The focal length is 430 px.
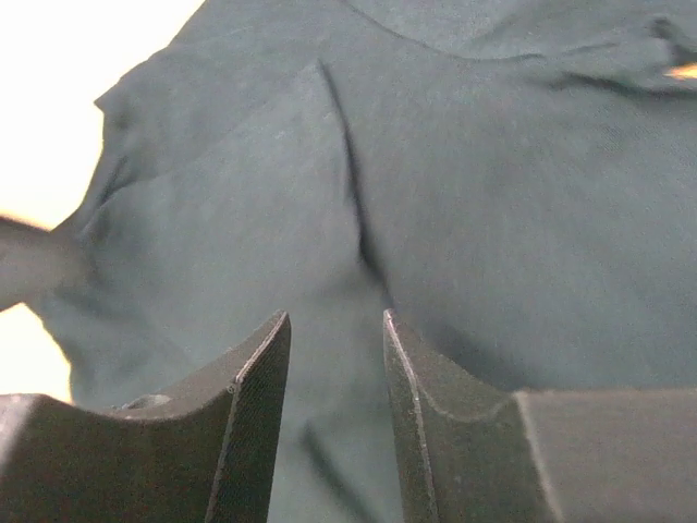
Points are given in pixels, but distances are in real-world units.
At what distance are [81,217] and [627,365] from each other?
1.178 ft

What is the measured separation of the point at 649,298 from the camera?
5.91 inches

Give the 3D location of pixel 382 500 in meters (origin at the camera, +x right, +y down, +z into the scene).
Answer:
(0.014, 0.107, 0.191)

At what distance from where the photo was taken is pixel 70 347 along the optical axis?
1.033 ft

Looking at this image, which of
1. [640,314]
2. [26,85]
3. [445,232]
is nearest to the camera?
[640,314]

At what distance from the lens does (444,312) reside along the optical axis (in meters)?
0.185

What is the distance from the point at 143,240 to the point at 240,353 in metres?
0.216

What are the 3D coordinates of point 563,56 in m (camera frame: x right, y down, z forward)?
(0.085, -0.083, 0.169)

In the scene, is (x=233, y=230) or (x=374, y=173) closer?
(x=374, y=173)

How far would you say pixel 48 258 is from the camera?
20.5 cm

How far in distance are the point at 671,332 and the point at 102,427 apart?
171 mm

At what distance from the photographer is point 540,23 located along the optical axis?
174 mm

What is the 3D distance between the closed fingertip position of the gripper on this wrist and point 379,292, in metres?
0.056

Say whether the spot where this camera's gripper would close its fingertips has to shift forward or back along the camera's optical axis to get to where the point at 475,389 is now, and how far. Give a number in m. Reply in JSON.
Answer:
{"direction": "back", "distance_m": 0.069}

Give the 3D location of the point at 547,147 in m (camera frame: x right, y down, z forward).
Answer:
(0.078, -0.046, 0.170)

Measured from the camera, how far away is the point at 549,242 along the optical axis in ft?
0.549

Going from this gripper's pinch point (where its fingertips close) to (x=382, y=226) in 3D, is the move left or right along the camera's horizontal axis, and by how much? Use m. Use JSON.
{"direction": "right", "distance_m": 0.021}

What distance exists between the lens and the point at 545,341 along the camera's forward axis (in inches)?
6.51

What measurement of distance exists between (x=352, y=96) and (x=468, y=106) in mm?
61

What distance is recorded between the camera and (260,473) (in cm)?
10.3

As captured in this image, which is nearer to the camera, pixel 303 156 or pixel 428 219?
pixel 428 219

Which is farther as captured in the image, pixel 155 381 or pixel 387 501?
pixel 155 381

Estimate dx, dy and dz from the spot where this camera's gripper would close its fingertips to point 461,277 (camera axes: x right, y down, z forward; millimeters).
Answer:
(53, -14, 34)

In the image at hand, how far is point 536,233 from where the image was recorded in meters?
0.170

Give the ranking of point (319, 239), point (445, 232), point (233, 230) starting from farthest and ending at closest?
point (233, 230) > point (319, 239) > point (445, 232)

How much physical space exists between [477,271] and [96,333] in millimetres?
270

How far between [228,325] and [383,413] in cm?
10.4
